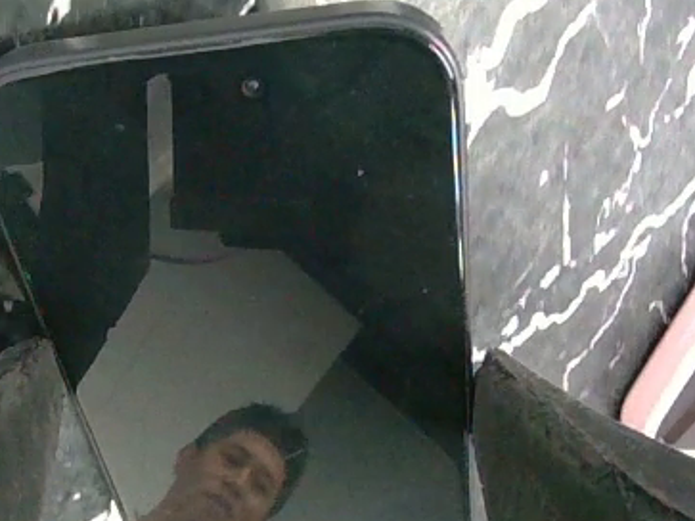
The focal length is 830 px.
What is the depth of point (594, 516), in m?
0.091
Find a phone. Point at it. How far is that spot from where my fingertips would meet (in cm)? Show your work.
Where the fingertips would meet: pixel (264, 361), depth ≈ 14.9 cm
Phone: pixel (217, 159), depth ≈ 12.4 cm
Forward = object depth − fingertip depth = 12.4 − 14.9 = -2.5 cm
Right of the fingertips ≈ -0.7 cm
Down from the fingertips ≈ -3.3 cm
Straight-line distance = √(forward² + right² + down²) = √((-2.5)² + (-0.7)² + (-3.3)²) = 4.2 cm
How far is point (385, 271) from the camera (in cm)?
13.3
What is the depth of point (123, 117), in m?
0.121
